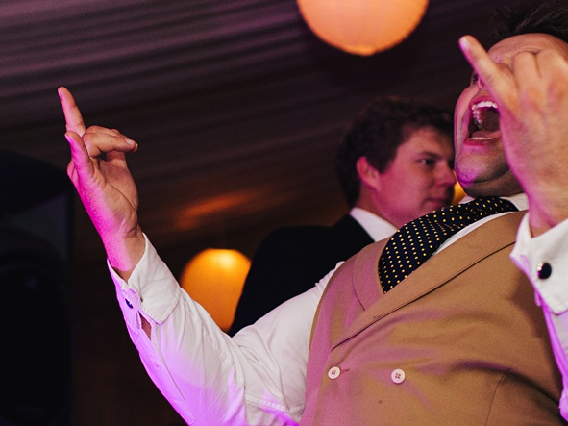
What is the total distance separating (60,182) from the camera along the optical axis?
248cm

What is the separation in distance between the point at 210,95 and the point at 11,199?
6.90ft

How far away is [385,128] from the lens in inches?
84.5

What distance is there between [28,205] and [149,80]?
1.65 meters

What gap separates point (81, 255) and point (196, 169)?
1.28m

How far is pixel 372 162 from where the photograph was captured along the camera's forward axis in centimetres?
215

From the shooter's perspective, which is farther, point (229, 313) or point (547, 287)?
point (229, 313)

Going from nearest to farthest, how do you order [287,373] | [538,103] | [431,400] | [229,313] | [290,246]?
[538,103], [431,400], [287,373], [290,246], [229,313]

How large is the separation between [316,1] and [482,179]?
1.94 metres

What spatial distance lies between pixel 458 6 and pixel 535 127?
3.33 metres

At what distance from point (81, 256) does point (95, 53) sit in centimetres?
254

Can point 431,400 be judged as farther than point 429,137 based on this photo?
No

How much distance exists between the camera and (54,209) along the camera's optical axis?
2476mm

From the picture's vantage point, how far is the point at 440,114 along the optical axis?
216 cm

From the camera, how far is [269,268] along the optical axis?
6.49 ft

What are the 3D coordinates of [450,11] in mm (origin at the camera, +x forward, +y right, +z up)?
(4186, 602, 740)

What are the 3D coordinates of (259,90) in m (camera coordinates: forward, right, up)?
(4.47, -0.10, 0.49)

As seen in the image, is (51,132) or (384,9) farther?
(51,132)

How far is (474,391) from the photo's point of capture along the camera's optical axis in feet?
3.77

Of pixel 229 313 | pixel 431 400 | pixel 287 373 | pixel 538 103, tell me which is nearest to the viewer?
pixel 538 103

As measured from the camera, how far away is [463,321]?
46.3 inches

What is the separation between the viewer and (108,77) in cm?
387

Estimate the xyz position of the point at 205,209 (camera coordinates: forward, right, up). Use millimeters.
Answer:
(5664, -409, 20)
